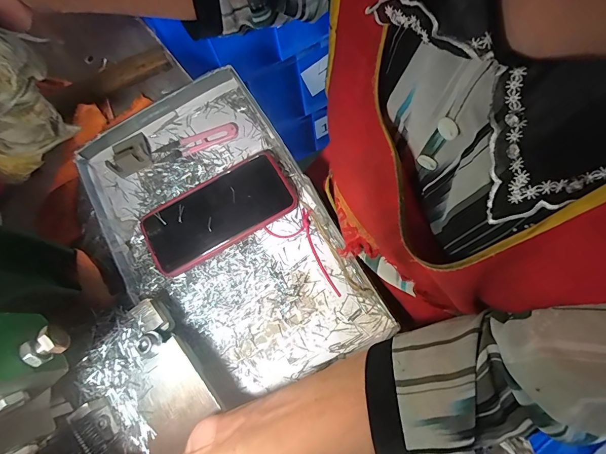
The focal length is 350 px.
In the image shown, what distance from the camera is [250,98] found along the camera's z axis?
1.404 ft

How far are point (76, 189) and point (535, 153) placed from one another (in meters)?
0.461

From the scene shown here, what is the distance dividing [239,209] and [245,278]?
2.92 inches

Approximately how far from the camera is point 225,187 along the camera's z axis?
37.8 centimetres

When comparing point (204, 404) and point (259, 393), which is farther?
point (259, 393)

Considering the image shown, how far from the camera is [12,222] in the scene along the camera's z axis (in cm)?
37.1

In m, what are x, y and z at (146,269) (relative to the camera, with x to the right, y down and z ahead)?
(-0.166, 0.045, 0.368)

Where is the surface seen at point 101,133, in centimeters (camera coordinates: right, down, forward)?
(-23.4, -10.9, 40.5)

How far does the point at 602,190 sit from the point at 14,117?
0.339m

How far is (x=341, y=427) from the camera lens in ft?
0.743

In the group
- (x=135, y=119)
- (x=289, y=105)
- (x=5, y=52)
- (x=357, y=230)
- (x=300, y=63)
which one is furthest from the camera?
(x=289, y=105)

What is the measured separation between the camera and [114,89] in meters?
0.434

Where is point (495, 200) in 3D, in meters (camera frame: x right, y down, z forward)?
(0.085, -0.011, 0.153)

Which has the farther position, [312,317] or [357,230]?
[312,317]

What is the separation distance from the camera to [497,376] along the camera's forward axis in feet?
0.726

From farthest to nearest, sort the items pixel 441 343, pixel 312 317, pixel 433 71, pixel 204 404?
pixel 312 317
pixel 204 404
pixel 441 343
pixel 433 71

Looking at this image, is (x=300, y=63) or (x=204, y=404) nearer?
(x=204, y=404)

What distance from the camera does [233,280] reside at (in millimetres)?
363

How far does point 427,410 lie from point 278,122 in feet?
2.550

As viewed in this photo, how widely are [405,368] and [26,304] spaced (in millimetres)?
289

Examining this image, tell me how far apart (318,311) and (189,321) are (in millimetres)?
131

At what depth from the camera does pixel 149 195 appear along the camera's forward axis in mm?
404

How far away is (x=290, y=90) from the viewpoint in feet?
2.642
